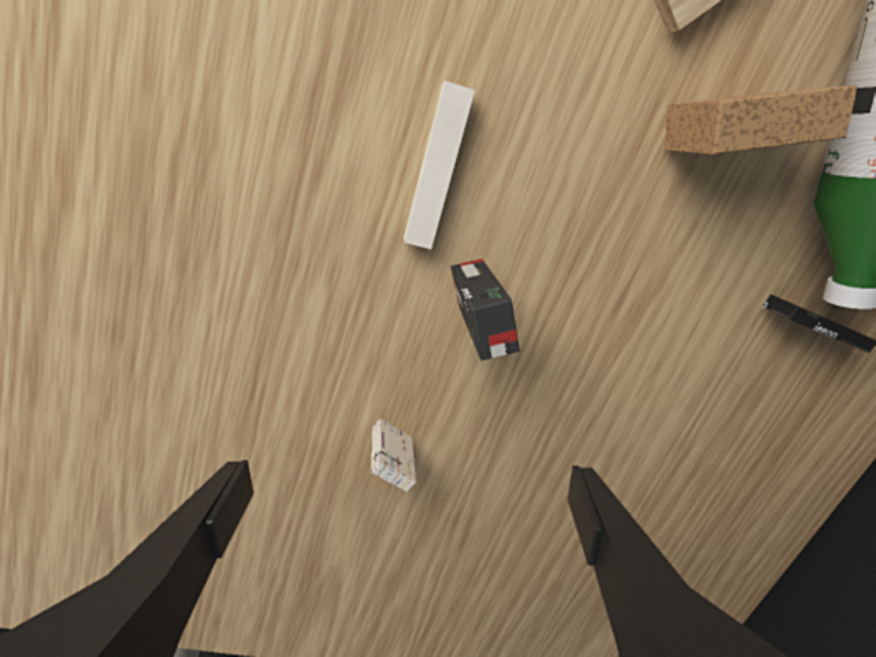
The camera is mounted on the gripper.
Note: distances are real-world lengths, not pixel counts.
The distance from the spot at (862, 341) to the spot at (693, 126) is 8.6 inches.
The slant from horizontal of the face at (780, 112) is 0°.
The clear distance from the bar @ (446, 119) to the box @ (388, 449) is 5.4 inches.
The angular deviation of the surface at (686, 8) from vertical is 90°.
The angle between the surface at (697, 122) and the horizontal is 90°.
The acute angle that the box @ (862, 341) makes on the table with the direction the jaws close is 22°.
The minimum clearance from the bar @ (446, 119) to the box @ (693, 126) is 4.9 inches.
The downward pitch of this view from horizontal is 66°.
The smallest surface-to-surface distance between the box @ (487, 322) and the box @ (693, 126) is 5.3 inches.
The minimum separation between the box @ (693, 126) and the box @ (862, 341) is 4.4 inches.
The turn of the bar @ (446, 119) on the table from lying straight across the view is 74°.
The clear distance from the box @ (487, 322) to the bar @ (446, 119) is 0.8 inches.
